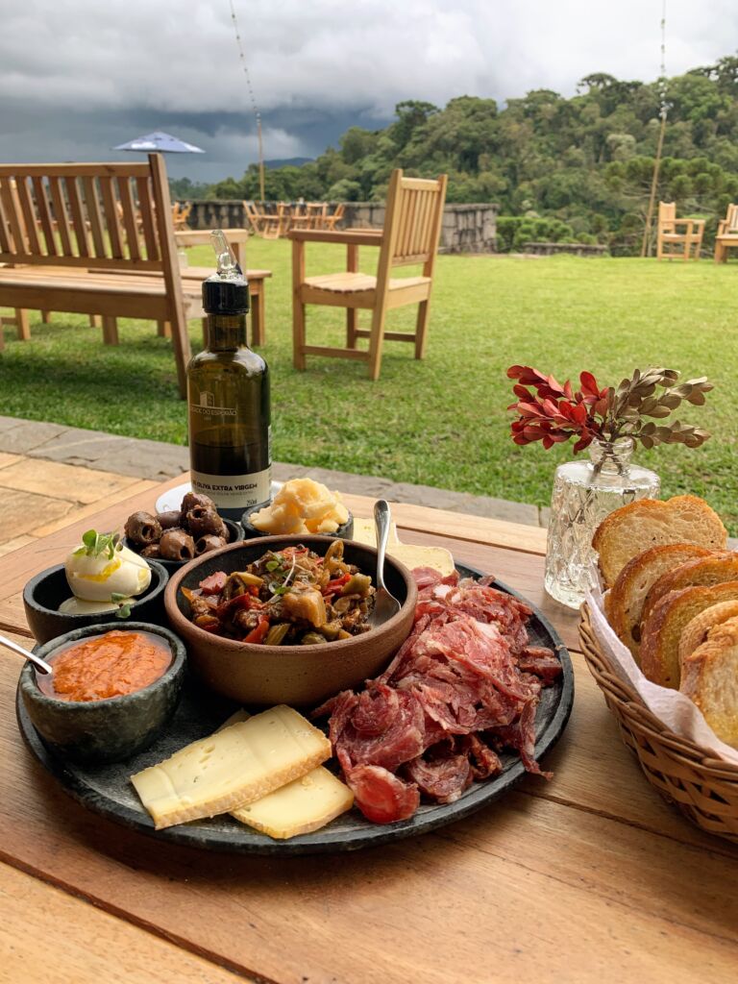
The camera sees the olive oil bottle @ (x=229, y=397) at a depth of 993 millimetres.
The camera sees the dried flower arrangement at a depth of 895 millimetres.
The camera sees the sliced cheese wedge @ (x=232, y=768) at a depth of 651 millimetres.
The camera sees the dark round serving platter at a depth of 634 millimetres.
The camera sees the small ceramic dish @ (x=288, y=660) at a depth of 680 millimetres.
The camera sees pixel (x=602, y=479) at a depth of 926 millimetres.
Taking depth into account, the olive oil bottle @ (x=229, y=397) and the dark round serving platter @ (x=346, y=826) are 466 millimetres apart.
From where the picture was taken, pixel (x=282, y=625) is about 706 millimetres away.
